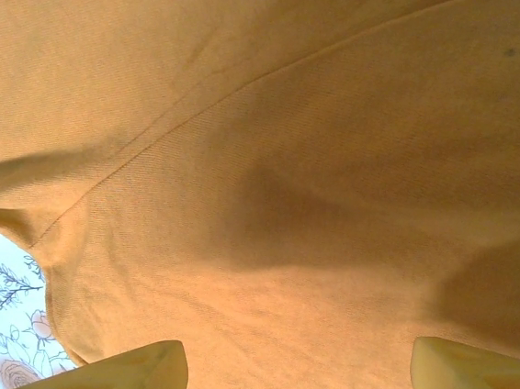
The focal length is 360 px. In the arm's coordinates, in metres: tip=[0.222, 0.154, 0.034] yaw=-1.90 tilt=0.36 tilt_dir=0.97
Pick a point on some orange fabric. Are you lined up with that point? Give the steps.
Orange fabric: pixel (290, 187)
Where the gripper would land: (322, 308)
Error right in the picture: about -0.009 m
Error up in the picture: about 0.039 m
Picture right, in the arm's axes = (cos(yaw), sin(yaw)) = (cos(-1.90), sin(-1.90)) = (-0.323, -0.946)
Picture up, in the arm's axes = (-sin(yaw), cos(yaw)) = (0.946, -0.323)
Move = error right * picture right + error up * picture up = -0.009 * (-0.323, -0.946) + 0.039 * (0.946, -0.323) = (0.040, -0.004) m
New position = tip + move = (0.222, 0.154) + (0.040, -0.004) = (0.262, 0.150) m
Length of the move = sqrt(0.040^2 + (-0.004)^2) = 0.040 m
Lined up (within 0.02 m)? 0.040 >= 0.02, so no
